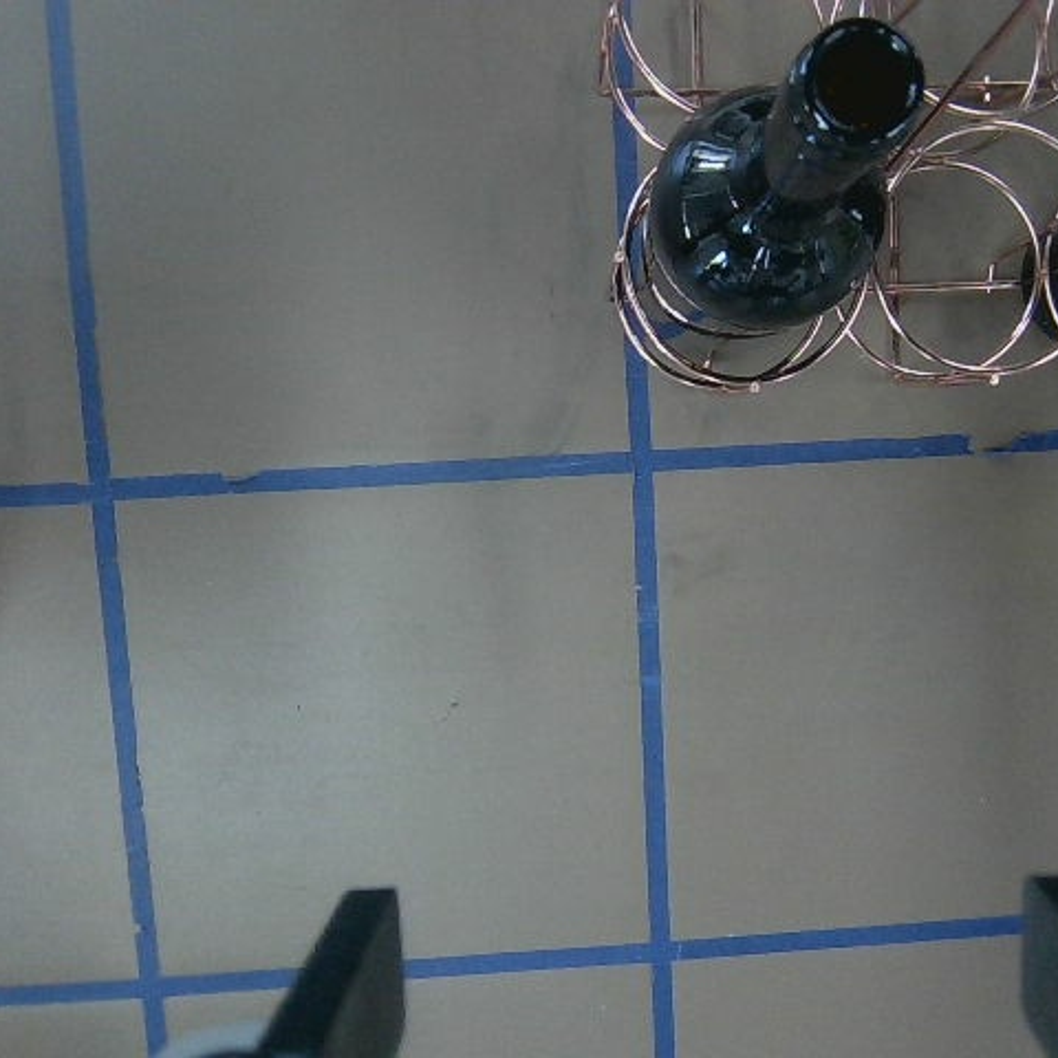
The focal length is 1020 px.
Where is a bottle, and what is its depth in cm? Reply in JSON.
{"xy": [768, 186], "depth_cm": 26.6}
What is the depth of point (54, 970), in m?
0.483
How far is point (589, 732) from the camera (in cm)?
48.3
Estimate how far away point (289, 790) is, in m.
0.479
